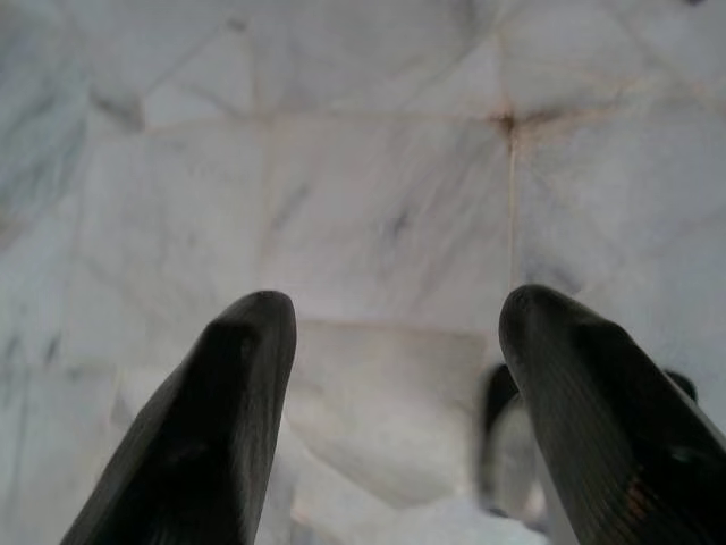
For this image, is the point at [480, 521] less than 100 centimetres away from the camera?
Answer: Yes
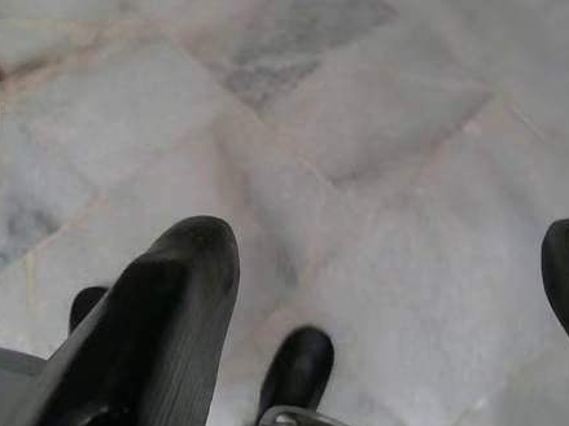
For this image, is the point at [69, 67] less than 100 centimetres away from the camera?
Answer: Yes
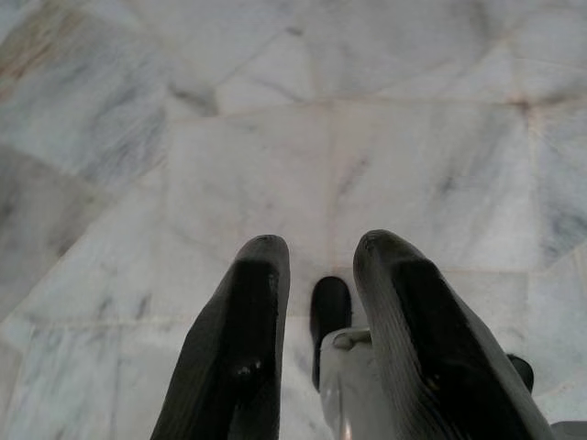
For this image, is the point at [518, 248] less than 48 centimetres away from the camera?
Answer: No
